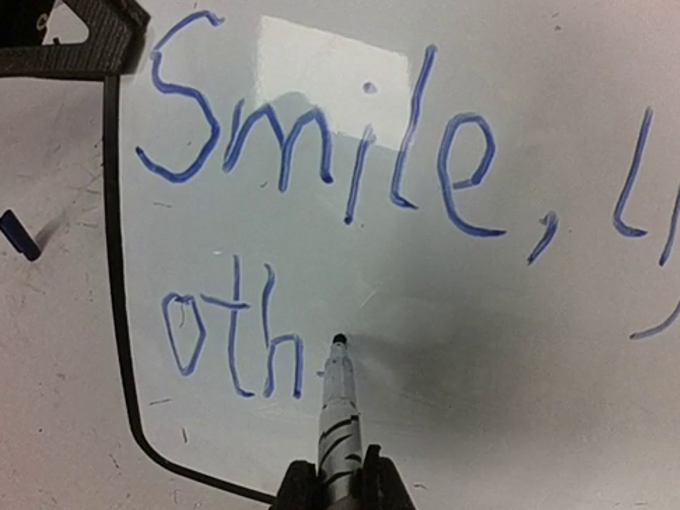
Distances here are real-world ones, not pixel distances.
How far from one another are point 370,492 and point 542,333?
0.250ft

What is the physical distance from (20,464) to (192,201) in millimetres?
190

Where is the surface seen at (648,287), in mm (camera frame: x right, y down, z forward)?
(90, 10, 121)

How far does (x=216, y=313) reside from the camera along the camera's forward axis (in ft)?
0.503

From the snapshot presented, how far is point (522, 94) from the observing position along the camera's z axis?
0.365 ft

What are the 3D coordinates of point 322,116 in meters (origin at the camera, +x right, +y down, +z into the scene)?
(-0.005, -0.036, 0.124)

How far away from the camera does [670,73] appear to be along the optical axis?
0.100 metres

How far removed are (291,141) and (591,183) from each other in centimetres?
8.1

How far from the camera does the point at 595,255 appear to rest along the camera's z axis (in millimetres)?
121

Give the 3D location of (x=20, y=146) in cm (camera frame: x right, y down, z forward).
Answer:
(-27.6, -9.2, 34.6)

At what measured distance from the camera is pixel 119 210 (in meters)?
0.145

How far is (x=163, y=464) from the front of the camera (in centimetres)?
18.4

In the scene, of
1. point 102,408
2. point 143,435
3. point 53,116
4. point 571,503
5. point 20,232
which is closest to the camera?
point 571,503

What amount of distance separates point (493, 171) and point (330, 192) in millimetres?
44

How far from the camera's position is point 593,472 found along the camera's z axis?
0.485ft

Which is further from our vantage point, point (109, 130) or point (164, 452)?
point (164, 452)

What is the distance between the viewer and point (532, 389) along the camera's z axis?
0.140m

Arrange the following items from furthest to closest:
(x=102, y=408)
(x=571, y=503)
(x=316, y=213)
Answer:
1. (x=102, y=408)
2. (x=571, y=503)
3. (x=316, y=213)

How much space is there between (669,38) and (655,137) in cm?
2.7

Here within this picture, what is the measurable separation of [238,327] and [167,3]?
0.338 ft

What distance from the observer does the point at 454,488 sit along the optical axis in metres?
0.162

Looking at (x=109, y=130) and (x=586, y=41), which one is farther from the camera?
(x=109, y=130)

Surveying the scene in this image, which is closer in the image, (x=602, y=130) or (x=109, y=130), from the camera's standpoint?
(x=602, y=130)
